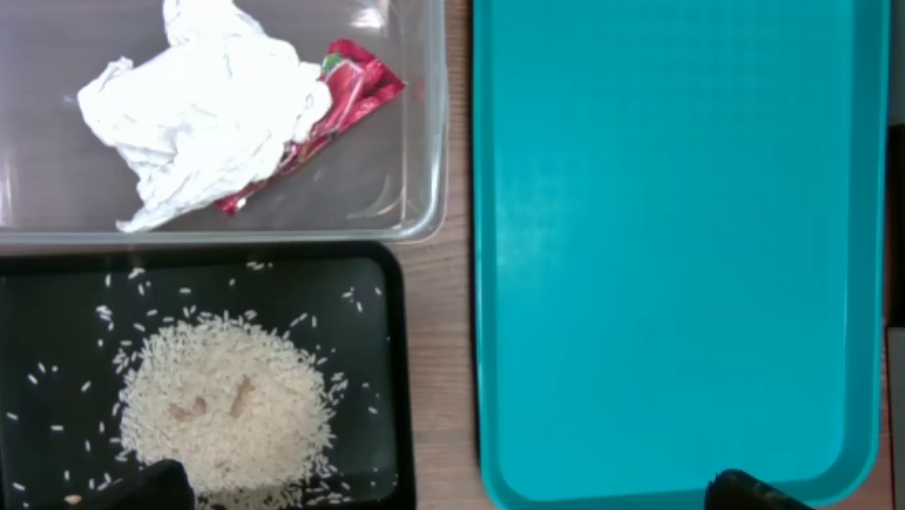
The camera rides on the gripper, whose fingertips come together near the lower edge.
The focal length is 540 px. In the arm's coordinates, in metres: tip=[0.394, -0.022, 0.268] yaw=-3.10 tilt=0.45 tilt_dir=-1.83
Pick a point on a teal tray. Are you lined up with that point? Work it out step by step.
Teal tray: pixel (679, 117)
Spot straight below the gripper: (393, 338)
Gap right in the picture: about 0.201 m
Gap up in the picture: about 0.157 m
Picture right, in the arm's axes = (cos(yaw), sin(yaw)) = (cos(-3.10), sin(-3.10)) = (-0.999, -0.042)
Picture up, in the arm's axes = (-sin(yaw), cos(yaw)) = (0.042, -0.999)
Move = gap right * picture right + gap up * picture up = 0.201 * (-0.999, -0.042) + 0.157 * (0.042, -0.999) = (-0.194, -0.165) m
Target = tip + move = (0.394, -0.022) + (-0.194, -0.165) = (0.200, -0.187) m
Distance to move = sqrt((-0.194)^2 + (-0.165)^2) = 0.255 m
Lined up (within 0.02 m)? 0.255 >= 0.02, so no
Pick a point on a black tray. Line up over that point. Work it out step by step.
Black tray: pixel (5, 306)
Spot straight below the gripper: (393, 338)
Gap right in the picture: about -0.241 m
Gap up in the picture: about 0.021 m
Picture right, in the arm's axes = (cos(yaw), sin(yaw)) = (cos(-3.10), sin(-3.10)) = (-0.999, -0.042)
Picture up, in the arm's axes = (-sin(yaw), cos(yaw)) = (0.042, -0.999)
Move = gap right * picture right + gap up * picture up = -0.241 * (-0.999, -0.042) + 0.021 * (0.042, -0.999) = (0.242, -0.011) m
Target = tip + move = (0.394, -0.022) + (0.242, -0.011) = (0.636, -0.033) m
Distance to move = sqrt(0.242^2 + (-0.011)^2) = 0.242 m
Lined up to begin with (within 0.02 m)? 0.242 >= 0.02, so no
